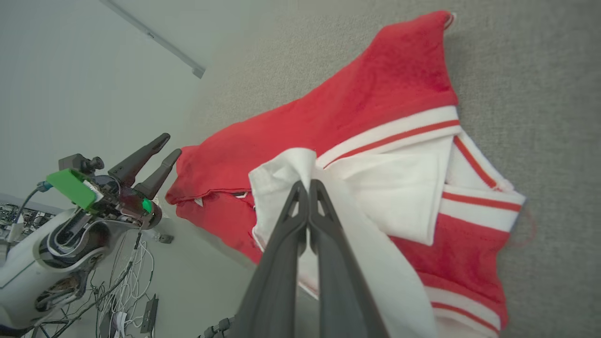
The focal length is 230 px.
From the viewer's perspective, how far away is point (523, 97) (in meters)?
0.119

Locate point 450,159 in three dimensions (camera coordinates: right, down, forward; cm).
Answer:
(8.4, -0.5, 12.9)

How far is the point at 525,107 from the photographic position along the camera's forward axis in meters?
0.117

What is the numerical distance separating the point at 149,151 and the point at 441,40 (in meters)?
0.320

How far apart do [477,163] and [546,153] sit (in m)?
0.029

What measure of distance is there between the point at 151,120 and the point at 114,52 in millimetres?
345

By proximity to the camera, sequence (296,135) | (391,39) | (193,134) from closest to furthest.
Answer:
(391,39) < (296,135) < (193,134)

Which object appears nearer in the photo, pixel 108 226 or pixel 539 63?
pixel 539 63

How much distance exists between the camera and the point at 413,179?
132mm

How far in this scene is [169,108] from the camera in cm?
127.2

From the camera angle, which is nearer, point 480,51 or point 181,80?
point 480,51

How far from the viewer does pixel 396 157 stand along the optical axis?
140 mm

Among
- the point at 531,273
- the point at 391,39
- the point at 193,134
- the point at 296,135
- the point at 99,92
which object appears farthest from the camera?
the point at 99,92

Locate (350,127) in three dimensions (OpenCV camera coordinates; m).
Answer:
(0.034, -0.028, 0.159)

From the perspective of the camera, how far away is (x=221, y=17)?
924mm

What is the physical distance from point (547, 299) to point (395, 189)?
8.3 cm

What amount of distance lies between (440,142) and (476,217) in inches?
1.72

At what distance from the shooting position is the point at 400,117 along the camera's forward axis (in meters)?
0.139

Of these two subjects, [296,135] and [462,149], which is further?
[296,135]

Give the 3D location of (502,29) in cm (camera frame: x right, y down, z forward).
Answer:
(12.2, -8.4, 13.5)

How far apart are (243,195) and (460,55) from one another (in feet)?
0.717

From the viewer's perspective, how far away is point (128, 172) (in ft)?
0.902

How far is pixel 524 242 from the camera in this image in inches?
4.24
